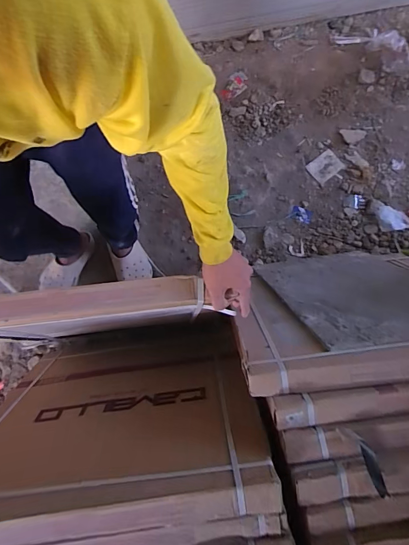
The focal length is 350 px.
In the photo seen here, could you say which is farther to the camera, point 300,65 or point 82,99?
point 300,65

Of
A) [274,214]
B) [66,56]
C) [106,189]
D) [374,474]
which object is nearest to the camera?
[66,56]

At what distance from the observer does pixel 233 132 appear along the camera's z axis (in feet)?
4.269

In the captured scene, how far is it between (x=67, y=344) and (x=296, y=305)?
2.472 ft

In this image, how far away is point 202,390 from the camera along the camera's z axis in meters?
0.832

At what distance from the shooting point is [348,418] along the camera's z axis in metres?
0.625

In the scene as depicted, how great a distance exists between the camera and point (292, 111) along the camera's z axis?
51.87 inches

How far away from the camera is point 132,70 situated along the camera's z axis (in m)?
0.188

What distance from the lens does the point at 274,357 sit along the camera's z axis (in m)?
0.672

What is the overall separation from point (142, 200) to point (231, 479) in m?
0.952

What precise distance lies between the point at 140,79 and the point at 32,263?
1.189m

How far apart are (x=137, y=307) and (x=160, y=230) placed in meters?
0.691

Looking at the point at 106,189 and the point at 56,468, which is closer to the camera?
the point at 56,468

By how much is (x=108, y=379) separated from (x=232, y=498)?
47.6cm

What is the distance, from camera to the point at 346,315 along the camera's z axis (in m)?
0.786

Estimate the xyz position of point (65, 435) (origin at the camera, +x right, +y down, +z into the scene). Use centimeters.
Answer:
(-28.9, 32.9, 75.5)

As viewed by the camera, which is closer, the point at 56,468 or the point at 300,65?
the point at 56,468

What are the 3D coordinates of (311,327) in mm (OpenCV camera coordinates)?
(222, 107, 759)

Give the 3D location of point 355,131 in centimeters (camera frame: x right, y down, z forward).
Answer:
(57.1, -54.9, 129.9)

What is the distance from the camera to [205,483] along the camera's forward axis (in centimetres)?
58.4

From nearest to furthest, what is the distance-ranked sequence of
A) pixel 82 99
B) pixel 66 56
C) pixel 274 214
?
pixel 66 56
pixel 82 99
pixel 274 214

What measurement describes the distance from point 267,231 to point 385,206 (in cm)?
43.9

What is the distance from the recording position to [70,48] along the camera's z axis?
147 millimetres
